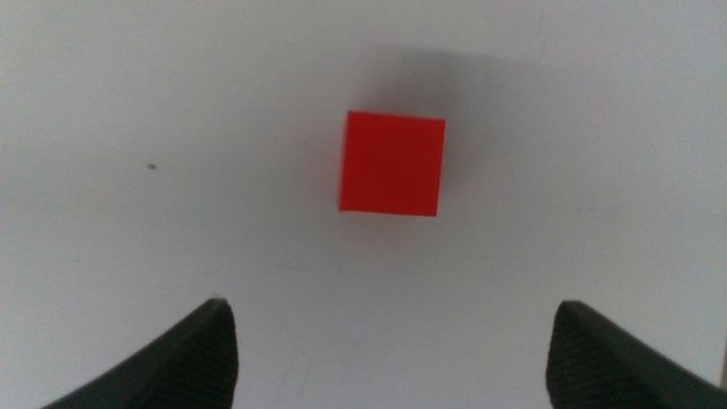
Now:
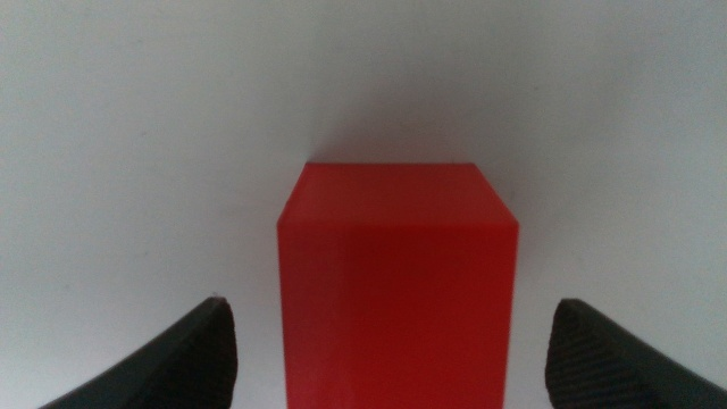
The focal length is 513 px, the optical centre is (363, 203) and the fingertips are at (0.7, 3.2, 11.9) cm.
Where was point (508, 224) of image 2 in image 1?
[439, 119]
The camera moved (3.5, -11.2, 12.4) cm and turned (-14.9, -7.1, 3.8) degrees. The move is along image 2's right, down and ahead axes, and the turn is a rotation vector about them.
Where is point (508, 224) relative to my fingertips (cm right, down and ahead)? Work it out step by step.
In image 1: (439, 119)
Lens distortion: small
Corrected for the turn = (439, 119) rotated by (14.9, 7.1, -3.8) degrees = (504, -40)
Disparity in y = -40 - 224 = -264 px
Pixels from centre = -40 - 203 = -243 px
Depth = (focal length * move down - pixels from centre * move ahead) / disparity = (513 * (-11.2) - (-243) * 12.4) / (-264) = (-5745.6 - (-3013.2)) / (-264) = -2732.4 / (-264) = 10.3 cm
Right of the camera = (x - centre x) * depth / focal length = (508 - 363) * 10.3 / 513 = 2.9 cm
Down from the camera = (y - centre y) * depth / focal length = (224 - 203) * 10.3 / 513 = 0.4 cm
From the fingertips = (right, down, depth) - fingertips = (2.9, 0.4, 10.3) - (0.7, 3.2, 11.9) = (2.2, -2.8, -1.6) cm
Would closing now pinch that exact spot? no
